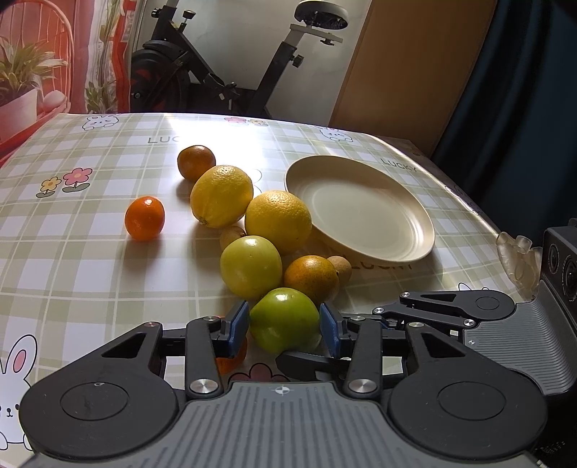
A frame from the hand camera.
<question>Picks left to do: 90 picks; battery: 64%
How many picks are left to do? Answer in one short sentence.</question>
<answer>There are 90 picks left to do.</answer>
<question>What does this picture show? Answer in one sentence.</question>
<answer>A black robot gripper reaches toward a group of fruit beside an empty plate on a table with a checked cloth.</answer>
<question>Compute the depth of point 93,171 in camera coordinates. [meters]</question>
<answer>0.265</answer>
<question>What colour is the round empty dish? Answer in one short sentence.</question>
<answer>The dish is cream.</answer>
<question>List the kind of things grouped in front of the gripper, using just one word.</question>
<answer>Fruit</answer>
